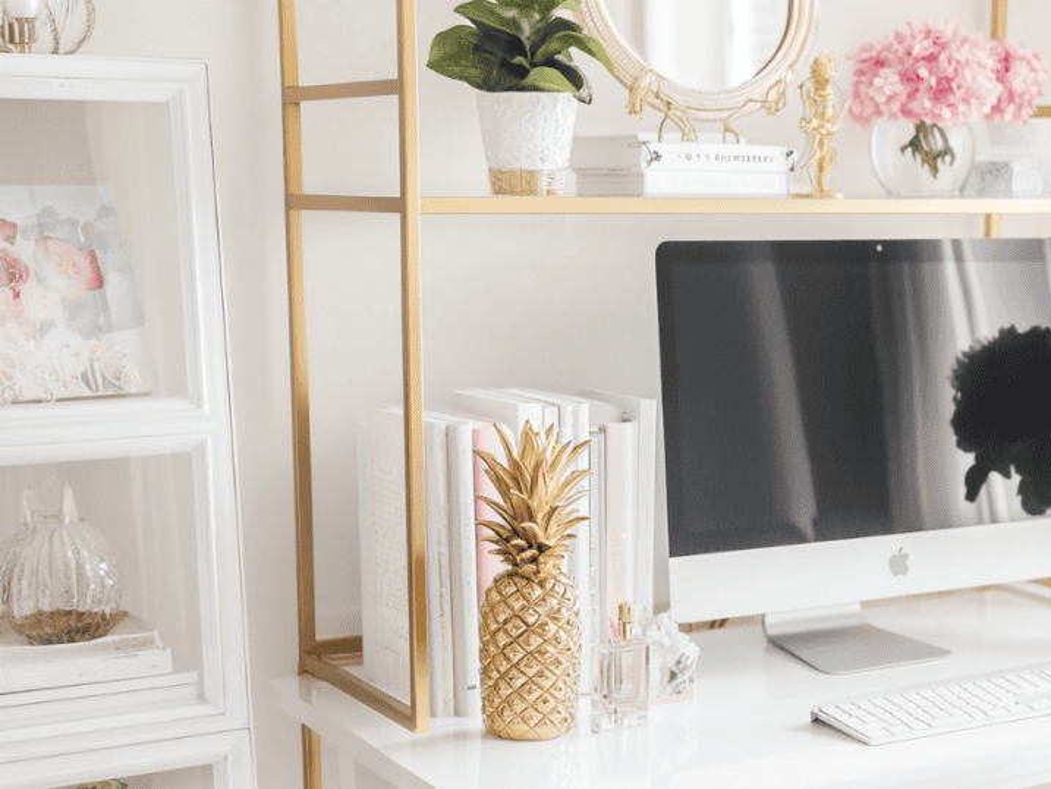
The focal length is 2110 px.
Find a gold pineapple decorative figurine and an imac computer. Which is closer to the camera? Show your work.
Gold pineapple decorative figurine: at (532, 590), depth ≈ 204.5 cm
Imac computer: at (867, 431), depth ≈ 237.3 cm
Comparison: 204.5 < 237.3
Closer to the camera: gold pineapple decorative figurine
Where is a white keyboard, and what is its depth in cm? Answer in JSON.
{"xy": [975, 703], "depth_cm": 215.9}
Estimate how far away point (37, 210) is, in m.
1.988
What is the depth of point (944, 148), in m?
2.431
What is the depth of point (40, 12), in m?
1.981
